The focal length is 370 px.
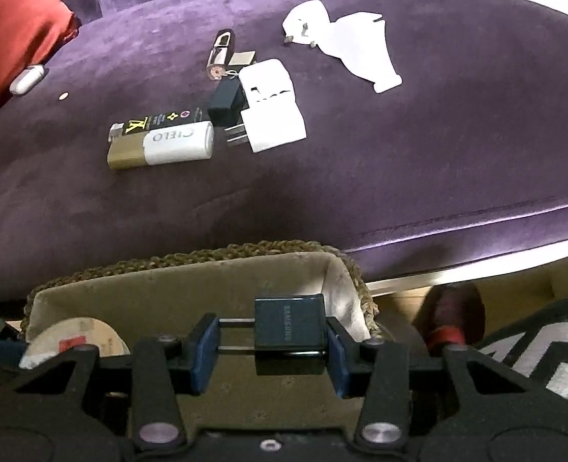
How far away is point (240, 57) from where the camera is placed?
0.301 m

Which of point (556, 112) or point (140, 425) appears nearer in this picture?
point (140, 425)

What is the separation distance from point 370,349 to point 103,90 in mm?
372

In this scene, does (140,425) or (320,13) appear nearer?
(140,425)

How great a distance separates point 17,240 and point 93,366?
0.831 ft

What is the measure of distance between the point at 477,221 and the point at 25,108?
48.5 centimetres

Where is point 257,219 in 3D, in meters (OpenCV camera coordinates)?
(-0.016, -0.007, 0.237)

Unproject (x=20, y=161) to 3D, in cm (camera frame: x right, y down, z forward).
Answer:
(-26.4, -7.0, 31.1)

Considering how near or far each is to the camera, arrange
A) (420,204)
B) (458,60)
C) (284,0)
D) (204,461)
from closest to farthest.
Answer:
(204,461) < (420,204) < (458,60) < (284,0)

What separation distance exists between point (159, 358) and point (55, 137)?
329 mm

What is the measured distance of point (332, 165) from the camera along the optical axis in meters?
0.250

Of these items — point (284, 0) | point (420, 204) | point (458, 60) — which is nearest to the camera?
point (420, 204)

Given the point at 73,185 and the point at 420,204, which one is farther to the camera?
the point at 73,185

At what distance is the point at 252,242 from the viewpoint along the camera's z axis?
0.230 meters

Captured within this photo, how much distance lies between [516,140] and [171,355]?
0.273m

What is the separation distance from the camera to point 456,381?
0.070 m

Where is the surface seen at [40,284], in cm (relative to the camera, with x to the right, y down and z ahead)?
(-17.6, 3.9, 23.5)

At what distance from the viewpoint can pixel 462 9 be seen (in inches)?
13.70

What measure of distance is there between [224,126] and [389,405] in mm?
252

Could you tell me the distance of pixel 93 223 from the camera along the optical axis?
253mm

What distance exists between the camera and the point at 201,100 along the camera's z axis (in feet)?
0.998

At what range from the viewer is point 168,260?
22.6cm

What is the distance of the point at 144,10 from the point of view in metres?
0.461
